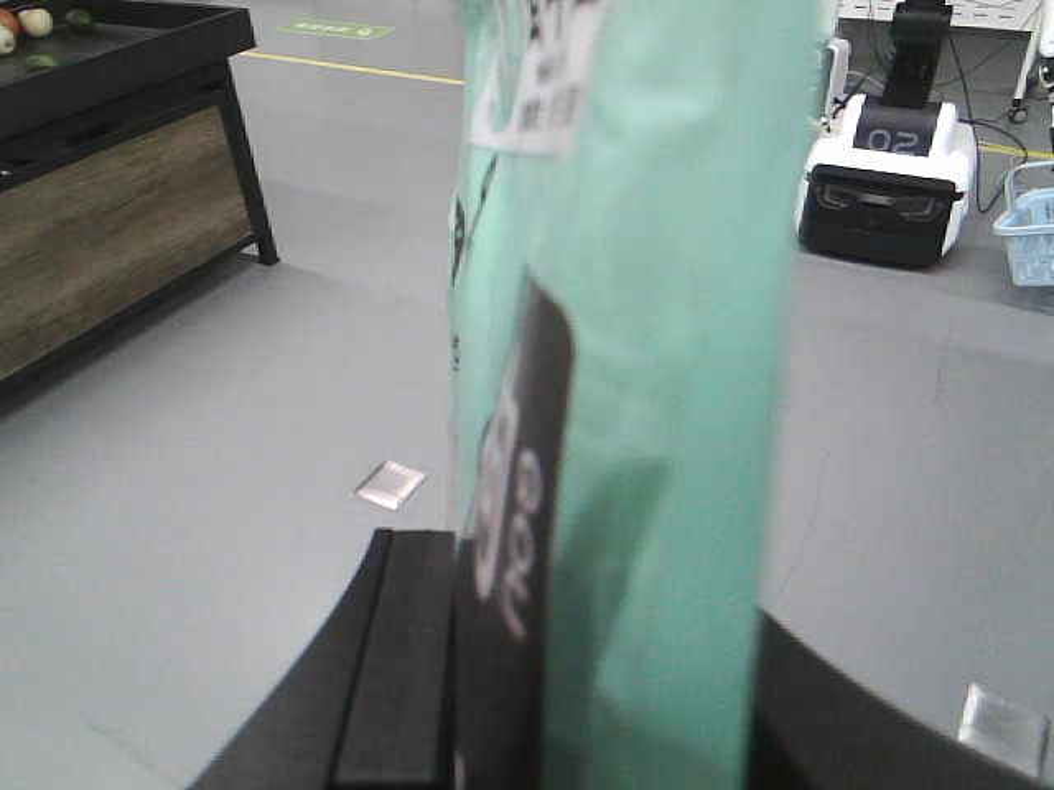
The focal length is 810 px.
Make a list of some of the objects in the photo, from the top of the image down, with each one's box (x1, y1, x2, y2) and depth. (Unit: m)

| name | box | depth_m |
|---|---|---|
| wooden display stand | [0, 0, 277, 380] | 1.971 |
| white and black robot | [795, 0, 977, 267] | 2.212 |
| green vegetable | [23, 54, 59, 72] | 1.903 |
| light blue plastic basket | [993, 161, 1054, 286] | 2.064 |

